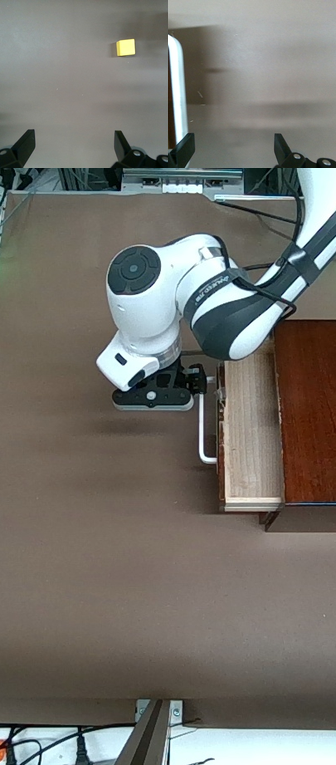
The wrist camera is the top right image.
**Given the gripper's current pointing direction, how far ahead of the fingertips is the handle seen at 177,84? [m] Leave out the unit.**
0.015

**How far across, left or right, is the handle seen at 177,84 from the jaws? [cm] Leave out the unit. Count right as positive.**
-7.4

